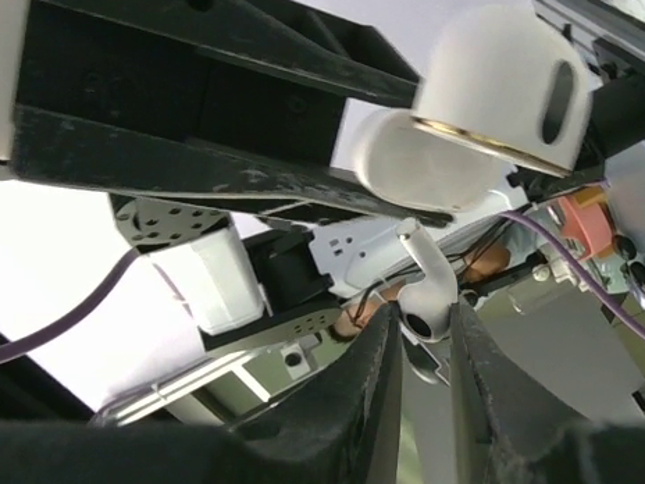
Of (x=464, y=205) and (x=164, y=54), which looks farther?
(x=164, y=54)

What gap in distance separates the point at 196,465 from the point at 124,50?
0.582 feet

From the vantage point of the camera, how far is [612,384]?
93.38 inches

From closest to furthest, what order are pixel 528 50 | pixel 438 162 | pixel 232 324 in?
1. pixel 528 50
2. pixel 438 162
3. pixel 232 324

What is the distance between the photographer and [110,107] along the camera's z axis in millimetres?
194

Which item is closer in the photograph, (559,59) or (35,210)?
(559,59)

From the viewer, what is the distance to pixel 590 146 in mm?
494

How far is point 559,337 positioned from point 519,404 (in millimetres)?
2847

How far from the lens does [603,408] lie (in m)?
2.324

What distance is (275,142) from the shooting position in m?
0.217

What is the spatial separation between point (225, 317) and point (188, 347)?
1.900 ft

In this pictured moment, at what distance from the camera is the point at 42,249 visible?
922mm

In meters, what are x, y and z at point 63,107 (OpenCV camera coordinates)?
(-0.075, -0.039, 0.191)

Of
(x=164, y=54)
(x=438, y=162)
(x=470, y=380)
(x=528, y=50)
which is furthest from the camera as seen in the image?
(x=164, y=54)

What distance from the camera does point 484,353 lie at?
0.097m

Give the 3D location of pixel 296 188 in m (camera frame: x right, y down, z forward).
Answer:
(-0.006, -0.015, 0.169)

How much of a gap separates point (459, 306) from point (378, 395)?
4.5 centimetres

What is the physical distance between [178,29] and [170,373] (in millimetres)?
965

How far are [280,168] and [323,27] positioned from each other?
0.061 metres

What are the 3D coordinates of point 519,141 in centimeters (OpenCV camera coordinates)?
(4.3, -2.2, 12.5)

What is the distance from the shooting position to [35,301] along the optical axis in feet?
3.192

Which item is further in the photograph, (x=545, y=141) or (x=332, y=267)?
(x=332, y=267)

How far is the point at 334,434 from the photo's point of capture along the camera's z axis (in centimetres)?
6.2
